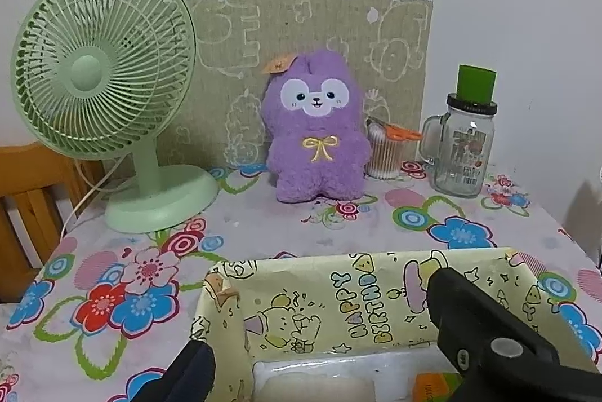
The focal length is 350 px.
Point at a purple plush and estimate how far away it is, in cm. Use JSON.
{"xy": [319, 153], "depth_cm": 42.1}
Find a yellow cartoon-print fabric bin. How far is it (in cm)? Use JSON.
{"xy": [359, 303], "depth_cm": 21.2}
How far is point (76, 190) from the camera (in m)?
0.459
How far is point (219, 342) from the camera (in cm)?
16.8
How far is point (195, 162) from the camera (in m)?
0.532
